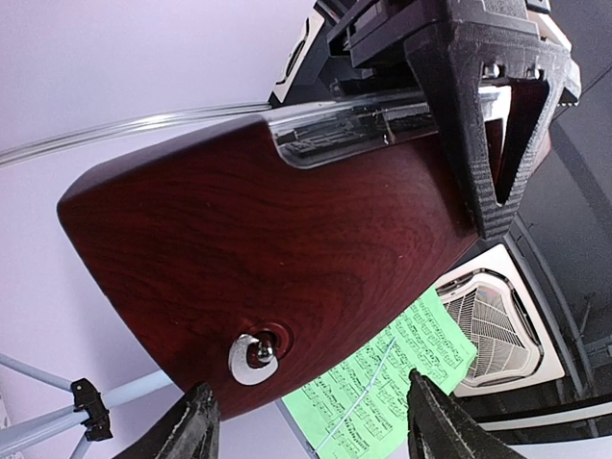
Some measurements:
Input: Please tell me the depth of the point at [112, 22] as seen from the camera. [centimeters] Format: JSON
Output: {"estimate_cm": 50.6}
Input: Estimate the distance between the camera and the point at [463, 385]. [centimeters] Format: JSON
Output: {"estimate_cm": 204.6}
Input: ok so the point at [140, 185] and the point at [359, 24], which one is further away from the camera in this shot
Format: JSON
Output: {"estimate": "point at [359, 24]"}
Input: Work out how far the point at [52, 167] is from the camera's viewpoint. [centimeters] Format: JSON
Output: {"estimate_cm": 66.0}
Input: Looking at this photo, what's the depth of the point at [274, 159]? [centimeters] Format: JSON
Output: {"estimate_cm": 8.6}
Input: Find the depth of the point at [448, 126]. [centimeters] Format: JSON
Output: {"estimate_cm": 9.2}
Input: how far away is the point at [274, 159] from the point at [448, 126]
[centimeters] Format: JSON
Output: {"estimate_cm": 5.5}
